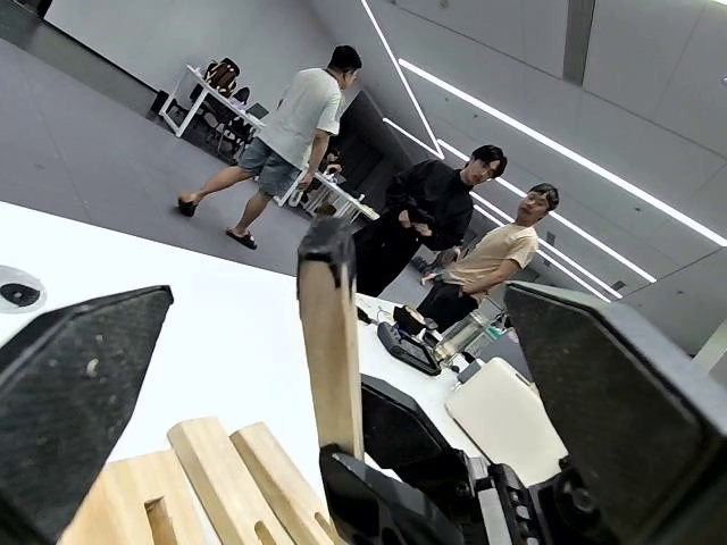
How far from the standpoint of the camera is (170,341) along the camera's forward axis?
35.1 cm

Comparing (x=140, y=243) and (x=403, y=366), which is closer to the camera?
(x=140, y=243)

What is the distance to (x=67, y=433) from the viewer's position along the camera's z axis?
59mm

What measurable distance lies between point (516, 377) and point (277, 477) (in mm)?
617

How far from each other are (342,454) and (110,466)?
7.48 inches

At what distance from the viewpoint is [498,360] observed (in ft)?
2.50

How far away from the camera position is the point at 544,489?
6.02 inches

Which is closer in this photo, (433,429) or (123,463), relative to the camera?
(433,429)

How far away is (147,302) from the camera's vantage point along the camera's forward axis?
8.3 centimetres

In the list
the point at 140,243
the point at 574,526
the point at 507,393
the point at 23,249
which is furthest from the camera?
the point at 507,393

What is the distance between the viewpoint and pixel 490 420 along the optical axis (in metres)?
0.73

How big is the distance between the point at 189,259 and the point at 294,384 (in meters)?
0.23

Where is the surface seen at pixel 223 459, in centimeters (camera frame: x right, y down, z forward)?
(-10.1, 13.1, 25.8)

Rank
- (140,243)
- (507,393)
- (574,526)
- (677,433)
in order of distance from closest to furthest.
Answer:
1. (677,433)
2. (574,526)
3. (140,243)
4. (507,393)

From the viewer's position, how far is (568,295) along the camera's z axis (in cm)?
7.1

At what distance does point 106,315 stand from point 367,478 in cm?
7.4

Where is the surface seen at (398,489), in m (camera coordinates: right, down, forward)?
(0.011, 0.059, 0.098)

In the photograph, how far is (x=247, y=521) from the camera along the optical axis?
0.23m

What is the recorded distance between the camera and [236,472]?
25.7 centimetres

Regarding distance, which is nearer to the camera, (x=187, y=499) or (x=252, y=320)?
(x=187, y=499)

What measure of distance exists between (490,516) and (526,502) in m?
0.02

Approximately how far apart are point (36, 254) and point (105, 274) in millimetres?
57

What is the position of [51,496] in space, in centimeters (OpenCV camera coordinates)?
(-5.0, 3.5, 5.5)
